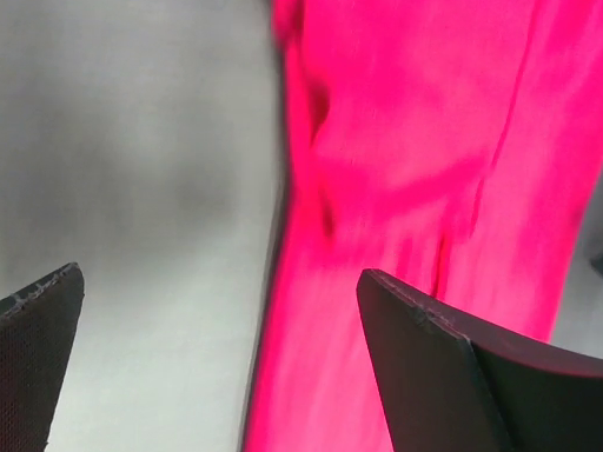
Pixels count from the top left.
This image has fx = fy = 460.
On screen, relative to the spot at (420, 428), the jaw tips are higher.
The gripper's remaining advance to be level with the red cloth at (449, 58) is 11.0 centimetres.
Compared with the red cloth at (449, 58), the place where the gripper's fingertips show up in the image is lower.
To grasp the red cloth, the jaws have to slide right.
